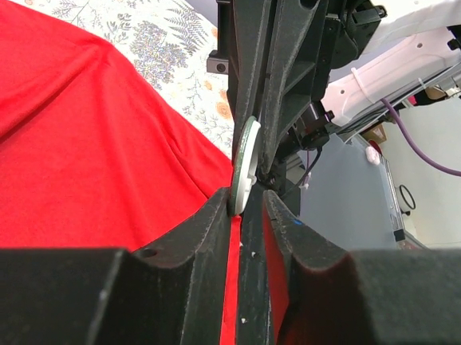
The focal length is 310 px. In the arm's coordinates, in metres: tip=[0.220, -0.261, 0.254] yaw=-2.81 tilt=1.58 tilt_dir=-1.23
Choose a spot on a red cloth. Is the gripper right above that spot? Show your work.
Red cloth: at (105, 169)
Spot straight below the gripper: (84, 299)
Error right in the image ≈ -0.025 m, ignoring height (the point only appears right of the landing spot because of the viewpoint)
Error up in the image ≈ 0.137 m
Image right, in the arm's axes = (cos(yaw), sin(yaw)) = (cos(-2.81), sin(-2.81)) = (-0.946, -0.326)
Image up, in the arm's axes = (-sin(yaw), cos(yaw)) = (0.326, -0.946)
Move = error right × image right + error up × image up = -0.025 × (-0.946, -0.326) + 0.137 × (0.326, -0.946) = (0.068, -0.121) m
Goal = tip + move = (0.220, -0.261) + (0.068, -0.121) = (0.288, -0.382) m
Length of the move = √(0.068² + (-0.121)²) = 0.139 m
Lined up (within 0.02 m)? 0.139 ≥ 0.02, so no
